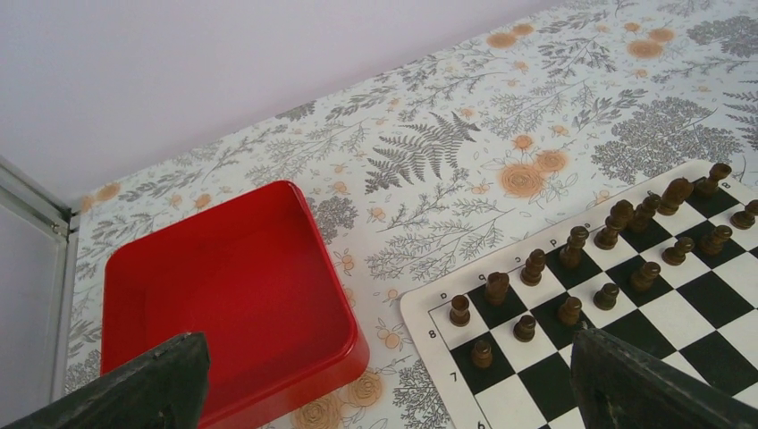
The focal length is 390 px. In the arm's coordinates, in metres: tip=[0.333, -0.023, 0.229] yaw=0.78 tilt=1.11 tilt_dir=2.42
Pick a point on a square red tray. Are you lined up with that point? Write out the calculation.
Square red tray: pixel (224, 276)
Going straight down, the gripper lands: below the picture
Offset right in the picture ≈ -0.192 m
Offset up in the picture ≈ 0.152 m
Picture right, in the arm's axes = (cos(yaw), sin(yaw)) = (cos(0.78), sin(0.78)) = (0.711, 0.703)
Picture up, in the arm's axes = (-sin(yaw), cos(yaw)) = (-0.703, 0.711)
Move = offset right × picture right + offset up × picture up = -0.192 × (0.711, 0.703) + 0.152 × (-0.703, 0.711) = (-0.243, -0.027) m
Target = tip + move = (0.333, -0.023) + (-0.243, -0.027) = (0.090, -0.050) m
Length of the move = √((-0.243)² + (-0.027)²) = 0.244 m
Lined up (within 0.02 m)? 0.244 ≥ 0.02, so no
